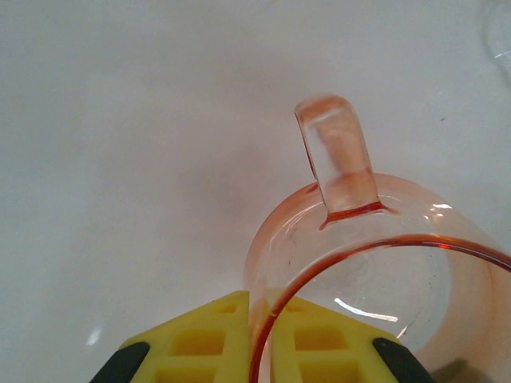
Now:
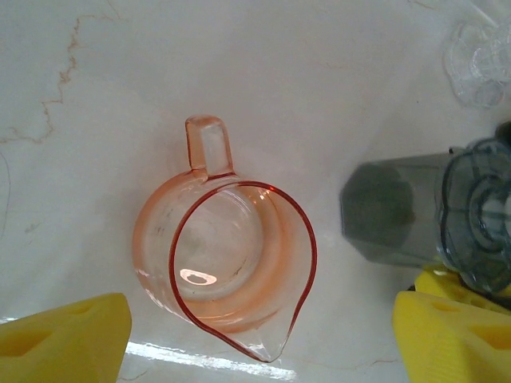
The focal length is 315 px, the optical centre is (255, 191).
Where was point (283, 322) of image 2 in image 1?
out of view
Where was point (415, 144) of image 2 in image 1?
[442, 187]
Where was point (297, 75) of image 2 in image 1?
[231, 145]
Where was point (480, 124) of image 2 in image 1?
out of view
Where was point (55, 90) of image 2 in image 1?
out of view
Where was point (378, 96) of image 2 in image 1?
[368, 135]
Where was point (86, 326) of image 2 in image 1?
on the gripper
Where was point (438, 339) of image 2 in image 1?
on the gripper
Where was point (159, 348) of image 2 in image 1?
out of view
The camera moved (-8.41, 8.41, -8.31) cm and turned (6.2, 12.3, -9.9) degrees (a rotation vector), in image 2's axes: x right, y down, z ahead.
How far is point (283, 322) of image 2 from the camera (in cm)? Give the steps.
Same point in image 1: out of view, so can't triangulate
Depth ≈ 24.9 cm
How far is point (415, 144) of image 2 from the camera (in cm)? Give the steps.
Same point in image 1: (442, 187)
Lens distortion: small
With the camera's turn undone = (442, 187) rotated by (-6.2, -12.3, 9.9) degrees = (357, 244)
Parallax in y = 244 − 144 = 100 px
Pixels from centre = 244 − 191 = 53 px
Depth = (focal length × move down − pixels from centre × move ahead) ÷ parallax = (315 × 8.41 − 53 × (-8.31)) ÷ 100 = (2649.15 − (-440.43)) ÷ 100 = 3089.58 ÷ 100 = 30.9 cm
